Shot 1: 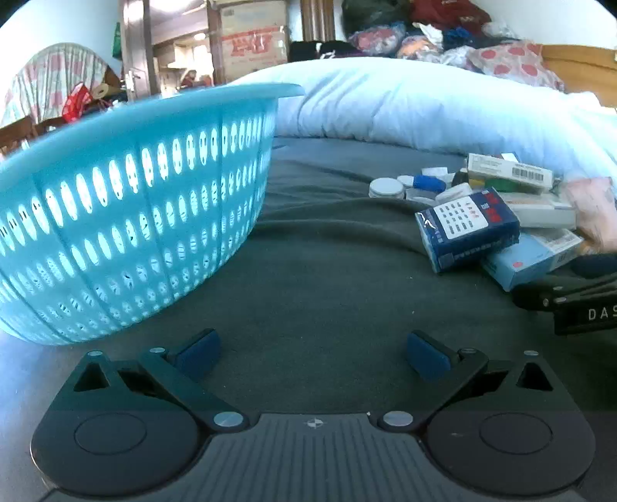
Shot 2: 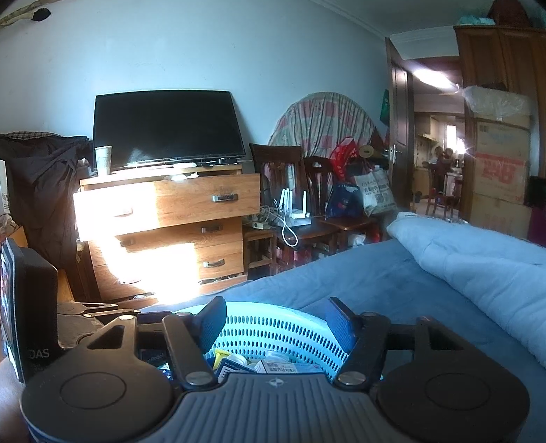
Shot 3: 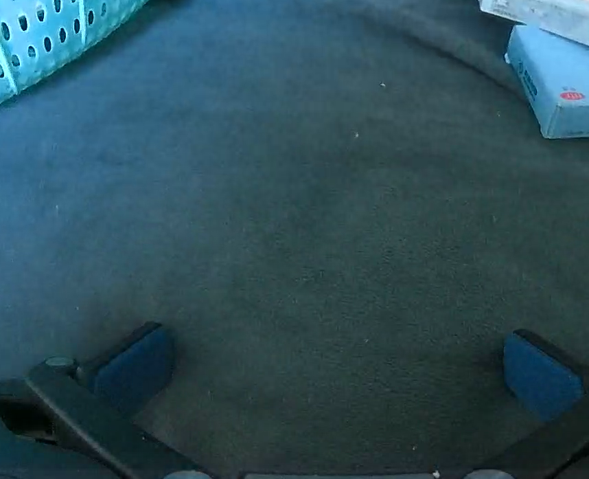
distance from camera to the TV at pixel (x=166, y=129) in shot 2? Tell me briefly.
128.9 cm.
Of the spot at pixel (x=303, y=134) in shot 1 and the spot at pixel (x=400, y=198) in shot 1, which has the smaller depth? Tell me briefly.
Closer: the spot at pixel (x=400, y=198) in shot 1
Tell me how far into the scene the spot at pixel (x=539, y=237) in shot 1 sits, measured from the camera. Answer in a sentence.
I'd estimate 18.8 cm.
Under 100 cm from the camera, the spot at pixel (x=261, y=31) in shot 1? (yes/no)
No.
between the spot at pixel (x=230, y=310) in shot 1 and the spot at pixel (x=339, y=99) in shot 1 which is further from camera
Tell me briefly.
Looks like the spot at pixel (x=339, y=99) in shot 1.
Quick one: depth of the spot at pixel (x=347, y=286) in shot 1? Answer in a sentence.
I'd estimate 18.5 cm.
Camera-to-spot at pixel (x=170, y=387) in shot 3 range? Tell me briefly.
About 13.6 cm from the camera.
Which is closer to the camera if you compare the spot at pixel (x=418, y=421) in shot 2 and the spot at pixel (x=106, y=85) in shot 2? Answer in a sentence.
The spot at pixel (x=418, y=421) in shot 2 is closer to the camera.
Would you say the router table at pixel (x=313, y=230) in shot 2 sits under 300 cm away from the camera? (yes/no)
Yes.
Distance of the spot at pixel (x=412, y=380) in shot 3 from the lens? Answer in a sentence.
It's 13.4 cm away.
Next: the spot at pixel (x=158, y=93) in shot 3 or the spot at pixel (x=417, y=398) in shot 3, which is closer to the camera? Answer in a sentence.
I'd say the spot at pixel (x=417, y=398) in shot 3.
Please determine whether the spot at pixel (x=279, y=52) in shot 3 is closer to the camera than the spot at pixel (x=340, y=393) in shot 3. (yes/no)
No.
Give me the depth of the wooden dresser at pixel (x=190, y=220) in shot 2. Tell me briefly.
103.8 cm.
